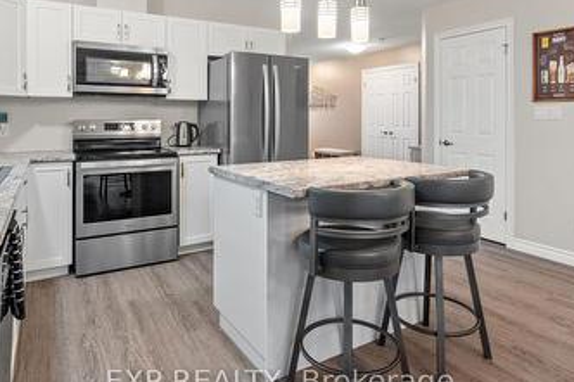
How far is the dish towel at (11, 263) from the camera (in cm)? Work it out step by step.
Opposite edges: (14, 218), (14, 318)
Real span ≈ 33.3 cm
Span in pixels = 318 - 218 = 100 px
Focal length ≈ 410 px
Depth = focal length * real span / span in pixels = 410 * 33.3 / 100 = 136.5 cm
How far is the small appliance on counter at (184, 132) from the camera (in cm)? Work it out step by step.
Opposite edges: (169, 136), (200, 136)
Real span ≈ 30.6 cm
Span in pixels = 200 - 169 = 31 px
Depth = focal length * real span / span in pixels = 410 * 30.6 / 31 = 404.7 cm
